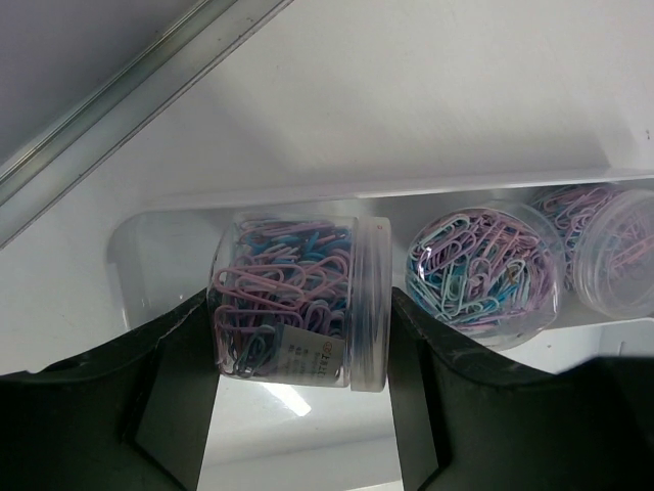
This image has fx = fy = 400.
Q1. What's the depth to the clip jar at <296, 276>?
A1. ~12.1 cm

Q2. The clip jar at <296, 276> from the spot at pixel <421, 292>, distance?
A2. ~6.9 cm

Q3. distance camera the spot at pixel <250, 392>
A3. ~21.0 cm

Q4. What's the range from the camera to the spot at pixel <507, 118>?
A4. ~20.6 cm

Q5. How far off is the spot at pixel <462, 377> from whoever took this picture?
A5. ~6.4 cm

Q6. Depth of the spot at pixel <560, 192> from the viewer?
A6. ~19.8 cm

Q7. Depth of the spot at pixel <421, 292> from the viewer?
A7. ~16.8 cm

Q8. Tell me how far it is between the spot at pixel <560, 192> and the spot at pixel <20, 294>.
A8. ~26.2 cm

